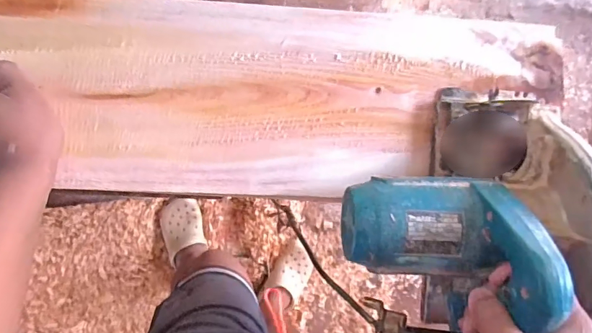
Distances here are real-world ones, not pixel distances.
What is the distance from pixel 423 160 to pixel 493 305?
16.5 cm

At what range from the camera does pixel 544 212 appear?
0.377 meters

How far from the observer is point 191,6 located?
0.418m

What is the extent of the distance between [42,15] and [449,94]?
421 millimetres

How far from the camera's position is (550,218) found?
1.224ft

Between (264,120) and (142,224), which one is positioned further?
(142,224)

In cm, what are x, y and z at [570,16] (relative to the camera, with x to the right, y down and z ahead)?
(80.1, -43.8, 123.6)

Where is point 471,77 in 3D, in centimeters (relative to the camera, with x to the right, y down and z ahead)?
(18.7, -9.5, 45.0)

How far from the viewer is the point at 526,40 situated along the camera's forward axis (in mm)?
452

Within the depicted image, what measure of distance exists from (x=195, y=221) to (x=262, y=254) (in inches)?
8.23

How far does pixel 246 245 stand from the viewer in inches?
47.05

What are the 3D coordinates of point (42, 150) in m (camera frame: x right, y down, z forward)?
(-0.225, -0.015, 0.371)

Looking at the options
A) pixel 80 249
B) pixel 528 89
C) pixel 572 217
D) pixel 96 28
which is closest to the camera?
pixel 572 217

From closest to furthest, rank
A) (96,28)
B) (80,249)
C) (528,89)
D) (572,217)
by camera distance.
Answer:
(572,217)
(96,28)
(528,89)
(80,249)

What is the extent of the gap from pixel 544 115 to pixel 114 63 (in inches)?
16.77

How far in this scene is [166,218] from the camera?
45.59 inches

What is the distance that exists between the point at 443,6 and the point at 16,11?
1.097m

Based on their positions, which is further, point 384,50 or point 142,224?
point 142,224

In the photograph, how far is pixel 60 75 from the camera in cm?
41.2

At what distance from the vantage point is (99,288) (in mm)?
1147

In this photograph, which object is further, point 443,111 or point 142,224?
point 142,224

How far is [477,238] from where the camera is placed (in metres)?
0.370

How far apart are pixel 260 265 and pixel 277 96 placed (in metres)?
0.854
